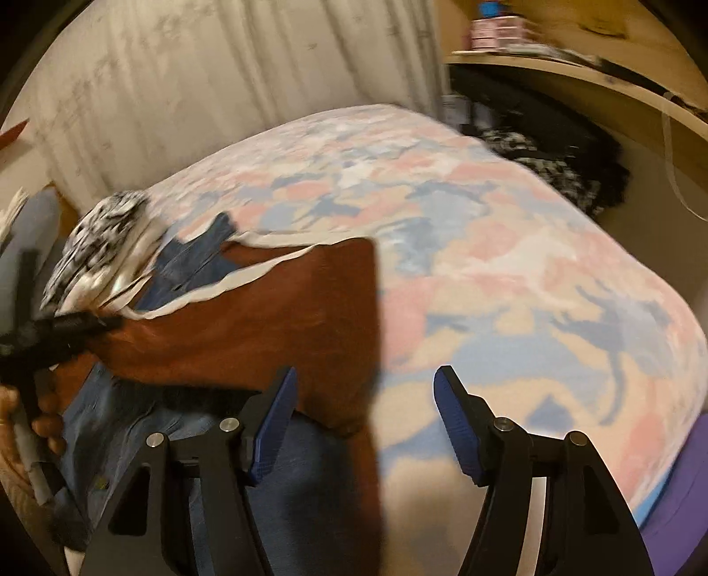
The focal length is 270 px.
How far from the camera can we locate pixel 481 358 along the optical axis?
227 mm

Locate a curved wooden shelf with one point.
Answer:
(575, 79)

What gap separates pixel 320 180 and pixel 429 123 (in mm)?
416

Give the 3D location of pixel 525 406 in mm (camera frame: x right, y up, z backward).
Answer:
(140, -90, -190)

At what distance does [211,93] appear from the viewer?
102.8 centimetres

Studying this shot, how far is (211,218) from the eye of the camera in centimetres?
55.0

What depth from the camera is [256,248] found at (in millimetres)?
412

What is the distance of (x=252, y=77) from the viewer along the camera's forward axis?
1.03 meters

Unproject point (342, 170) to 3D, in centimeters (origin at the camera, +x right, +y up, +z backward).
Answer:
(-4.3, 29.1, -56.9)

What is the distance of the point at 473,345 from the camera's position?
0.24m

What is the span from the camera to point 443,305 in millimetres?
274

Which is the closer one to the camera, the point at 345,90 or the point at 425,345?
the point at 425,345

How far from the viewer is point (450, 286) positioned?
290 millimetres

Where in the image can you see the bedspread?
(508, 265)

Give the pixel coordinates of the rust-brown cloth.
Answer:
[265, 310]

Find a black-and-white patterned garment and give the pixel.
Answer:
[102, 239]

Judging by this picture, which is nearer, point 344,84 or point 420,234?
point 420,234

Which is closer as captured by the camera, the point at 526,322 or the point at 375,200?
the point at 526,322

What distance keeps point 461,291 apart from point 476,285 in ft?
0.07

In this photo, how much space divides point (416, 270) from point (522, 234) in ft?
0.57

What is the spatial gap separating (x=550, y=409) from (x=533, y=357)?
0.05 metres
